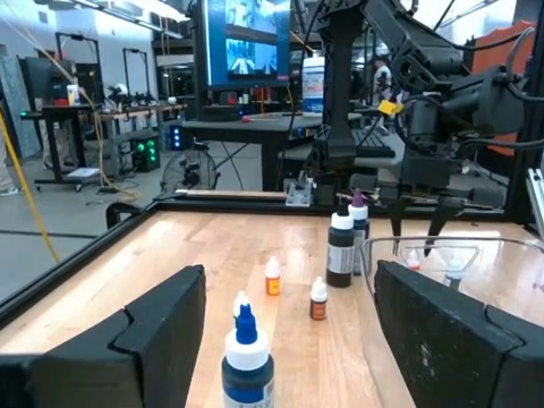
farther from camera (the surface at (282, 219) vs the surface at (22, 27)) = the surface at (22, 27)
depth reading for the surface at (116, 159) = 3.91 metres
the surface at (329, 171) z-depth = 0.75 metres
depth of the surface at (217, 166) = 3.46 metres
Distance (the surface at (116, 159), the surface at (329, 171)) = 3.66 metres
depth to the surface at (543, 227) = 0.63 metres
